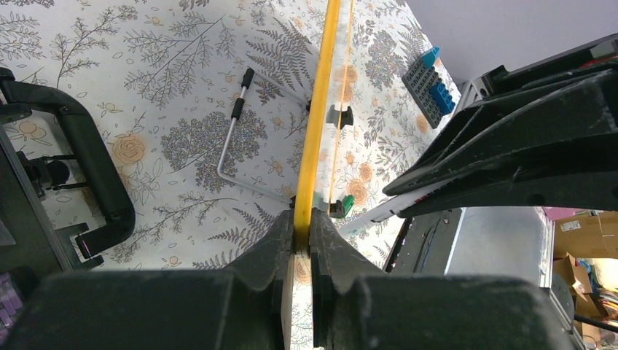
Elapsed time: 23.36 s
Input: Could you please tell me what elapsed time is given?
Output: The elapsed time given is 23.36 s.
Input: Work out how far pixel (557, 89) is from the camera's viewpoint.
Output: roughly 14 cm
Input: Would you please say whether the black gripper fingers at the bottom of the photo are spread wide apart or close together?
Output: The gripper fingers are close together.
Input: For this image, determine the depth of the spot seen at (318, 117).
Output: roughly 13 cm
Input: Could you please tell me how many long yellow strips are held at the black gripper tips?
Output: One
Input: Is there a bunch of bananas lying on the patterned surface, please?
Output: No, there isn't.
